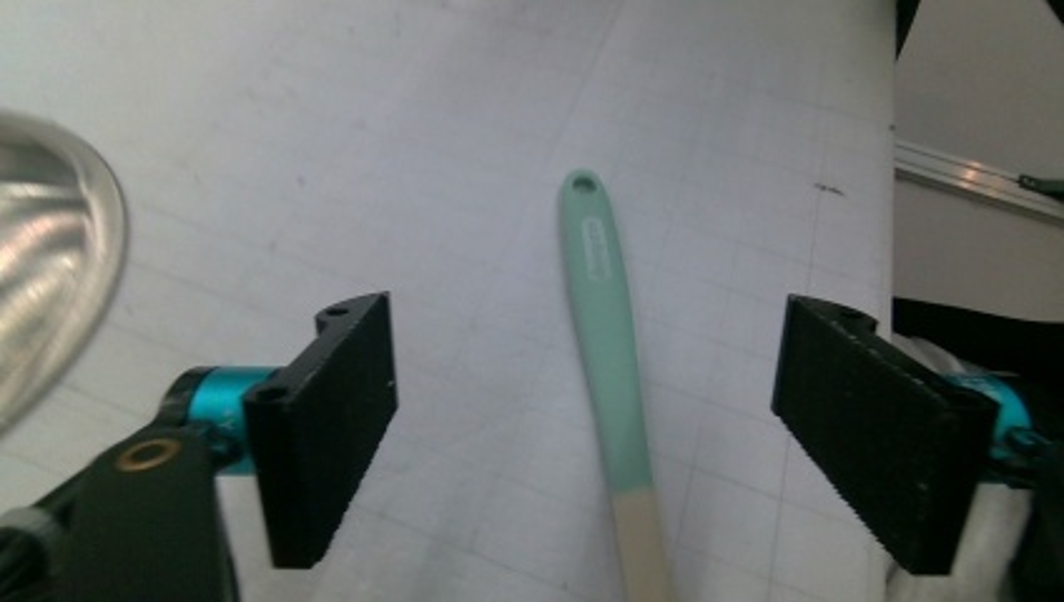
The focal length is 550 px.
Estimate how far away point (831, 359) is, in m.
0.09
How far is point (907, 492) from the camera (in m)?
0.07
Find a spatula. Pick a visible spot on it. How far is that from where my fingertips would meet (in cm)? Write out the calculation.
Where the fingertips would meet: at (578, 337), depth ≈ 11.4 cm
Spatula: at (606, 329), depth ≈ 16.0 cm
Ahead = object depth - fingertip depth = 16.0 - 11.4 = 4.6 cm
Right of the fingertips ≈ 1.2 cm
Down from the fingertips ≈ 0.1 cm
Straight-line distance = sqrt(ahead^2 + right^2 + down^2) = sqrt(4.6^2 + 1.2^2 + 0.1^2) = 4.8 cm
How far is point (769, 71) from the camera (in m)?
0.23
